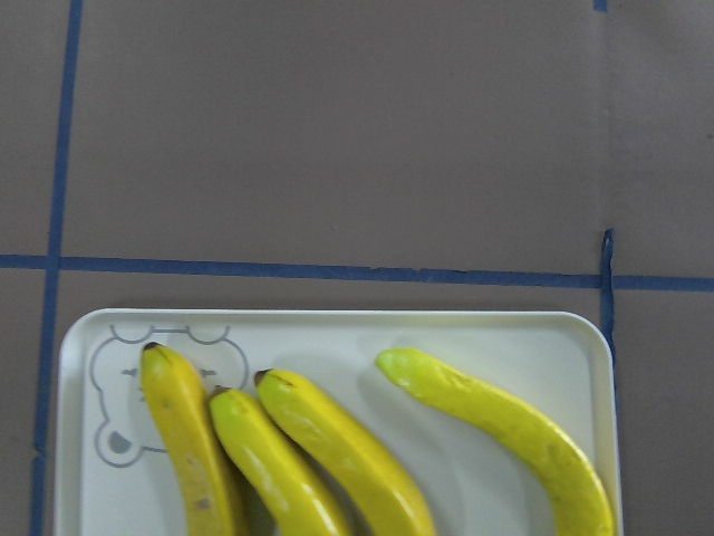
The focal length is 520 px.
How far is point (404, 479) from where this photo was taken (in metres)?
0.34

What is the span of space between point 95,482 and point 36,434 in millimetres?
57

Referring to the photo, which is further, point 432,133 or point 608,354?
point 432,133

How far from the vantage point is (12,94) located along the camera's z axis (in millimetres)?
406

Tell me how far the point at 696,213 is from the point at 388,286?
22.9cm

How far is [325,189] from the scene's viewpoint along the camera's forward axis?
38.7cm

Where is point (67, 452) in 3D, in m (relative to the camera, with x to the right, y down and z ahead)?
(-0.205, 0.129, 0.366)

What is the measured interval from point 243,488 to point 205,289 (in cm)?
14.2

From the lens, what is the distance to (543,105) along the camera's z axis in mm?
388

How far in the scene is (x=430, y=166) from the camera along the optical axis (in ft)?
1.27

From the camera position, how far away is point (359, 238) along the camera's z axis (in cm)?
38.2

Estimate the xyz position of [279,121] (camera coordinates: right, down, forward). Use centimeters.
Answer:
(-5.9, -11.4, 39.4)

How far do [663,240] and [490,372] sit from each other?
0.516ft

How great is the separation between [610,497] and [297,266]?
0.878 ft

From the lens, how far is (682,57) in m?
0.39

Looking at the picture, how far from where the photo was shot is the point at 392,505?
324 millimetres

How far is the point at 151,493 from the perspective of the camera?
1.199 ft

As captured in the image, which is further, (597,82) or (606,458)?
(597,82)

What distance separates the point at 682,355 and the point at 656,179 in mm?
128

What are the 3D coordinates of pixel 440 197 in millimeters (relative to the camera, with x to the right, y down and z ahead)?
(61, -54, 383)
